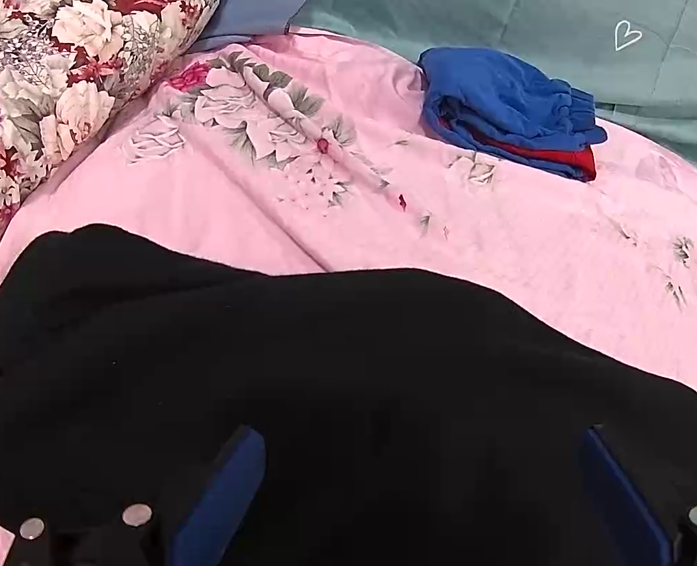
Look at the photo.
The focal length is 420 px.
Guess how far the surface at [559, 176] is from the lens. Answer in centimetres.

I'd estimate 37.3 centimetres.

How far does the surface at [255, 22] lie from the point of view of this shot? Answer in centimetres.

43.0 centimetres or so.

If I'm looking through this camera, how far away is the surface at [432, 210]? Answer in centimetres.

I'd estimate 32.0 centimetres.

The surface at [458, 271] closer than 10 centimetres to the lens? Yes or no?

No

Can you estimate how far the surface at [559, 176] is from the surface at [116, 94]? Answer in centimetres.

I get 43.2 centimetres.

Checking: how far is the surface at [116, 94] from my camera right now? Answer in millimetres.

It's 312 millimetres away.

